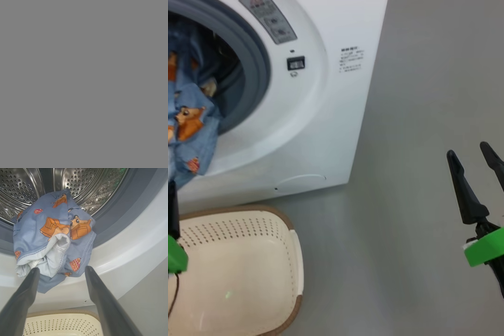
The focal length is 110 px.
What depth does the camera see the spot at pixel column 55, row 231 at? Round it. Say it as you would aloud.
Fifteen centimetres
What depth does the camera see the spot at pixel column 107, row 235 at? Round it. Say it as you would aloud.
Twenty-two centimetres
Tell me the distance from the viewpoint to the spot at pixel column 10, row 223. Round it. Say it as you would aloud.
Twenty-two centimetres
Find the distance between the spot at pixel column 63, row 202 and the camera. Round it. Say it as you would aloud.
Twenty-one centimetres
